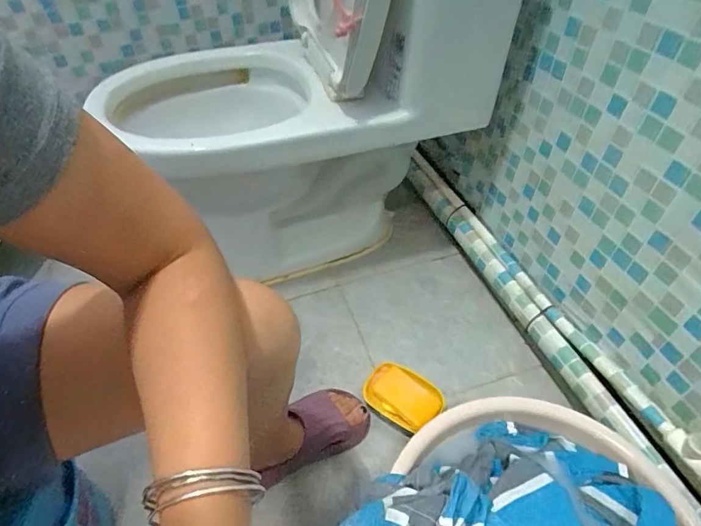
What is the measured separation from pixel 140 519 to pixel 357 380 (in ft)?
1.305

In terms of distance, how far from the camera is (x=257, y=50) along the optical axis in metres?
0.908

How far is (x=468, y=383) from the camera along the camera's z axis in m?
0.812

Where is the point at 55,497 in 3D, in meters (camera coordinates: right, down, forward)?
(-0.348, 0.276, 0.510)

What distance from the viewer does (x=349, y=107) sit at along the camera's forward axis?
2.338 ft

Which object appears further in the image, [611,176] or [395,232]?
[395,232]

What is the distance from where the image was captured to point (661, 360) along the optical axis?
0.633 meters

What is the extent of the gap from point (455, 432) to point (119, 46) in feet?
3.670

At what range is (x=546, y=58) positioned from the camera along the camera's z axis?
2.164 ft

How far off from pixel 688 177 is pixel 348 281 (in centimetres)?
61.2

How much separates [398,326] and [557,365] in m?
0.293

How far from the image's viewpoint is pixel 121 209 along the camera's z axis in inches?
10.25

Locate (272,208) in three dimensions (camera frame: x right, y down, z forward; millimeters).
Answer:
(-161, -111, 907)

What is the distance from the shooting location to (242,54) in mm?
930

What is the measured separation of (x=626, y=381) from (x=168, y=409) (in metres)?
0.654

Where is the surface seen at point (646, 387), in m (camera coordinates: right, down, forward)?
(0.431, 0.181, 0.661)

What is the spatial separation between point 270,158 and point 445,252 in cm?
47.6

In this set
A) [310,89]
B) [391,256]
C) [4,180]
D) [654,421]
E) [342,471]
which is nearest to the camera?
[4,180]

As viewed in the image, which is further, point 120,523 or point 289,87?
point 289,87

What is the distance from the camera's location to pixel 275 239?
98.6 centimetres

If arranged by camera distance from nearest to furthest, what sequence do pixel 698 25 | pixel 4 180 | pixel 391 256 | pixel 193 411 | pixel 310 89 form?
pixel 4 180, pixel 193 411, pixel 698 25, pixel 310 89, pixel 391 256

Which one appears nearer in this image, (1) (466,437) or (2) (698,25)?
(2) (698,25)

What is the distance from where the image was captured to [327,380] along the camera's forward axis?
801mm
